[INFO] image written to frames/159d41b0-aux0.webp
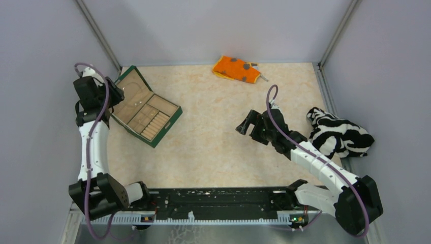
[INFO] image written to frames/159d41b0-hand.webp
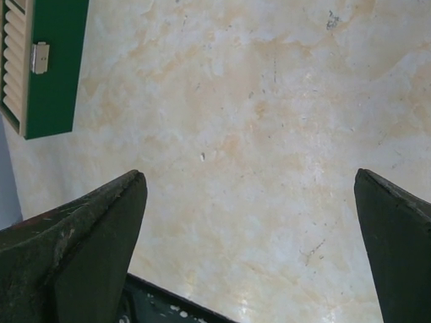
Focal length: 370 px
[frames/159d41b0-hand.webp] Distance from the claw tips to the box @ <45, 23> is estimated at 35 cm.
